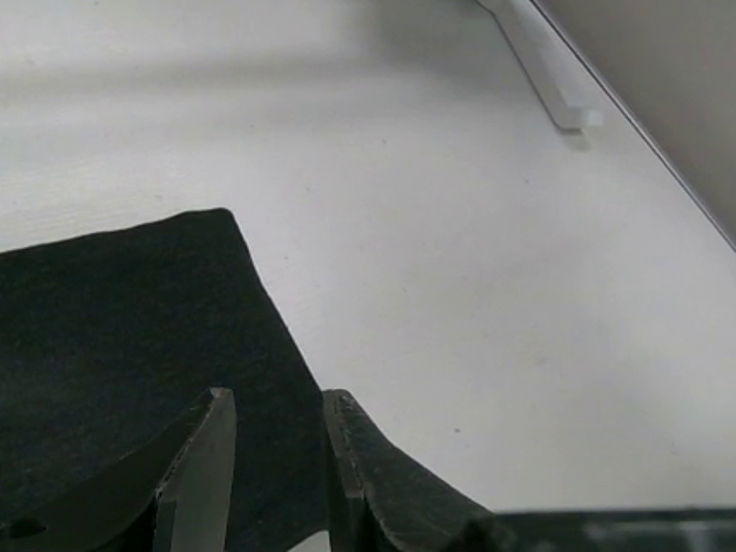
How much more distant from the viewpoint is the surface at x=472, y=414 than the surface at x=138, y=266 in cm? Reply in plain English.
From the viewpoint, the surface at x=472, y=414 is farther than the surface at x=138, y=266 by approximately 8.7 centimetres.
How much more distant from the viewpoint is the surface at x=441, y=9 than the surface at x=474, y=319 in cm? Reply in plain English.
From the viewpoint, the surface at x=441, y=9 is farther than the surface at x=474, y=319 by approximately 18.9 centimetres.
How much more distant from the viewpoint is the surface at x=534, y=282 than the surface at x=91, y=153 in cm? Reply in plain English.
From the viewpoint, the surface at x=534, y=282 is farther than the surface at x=91, y=153 by approximately 10.1 centimetres.
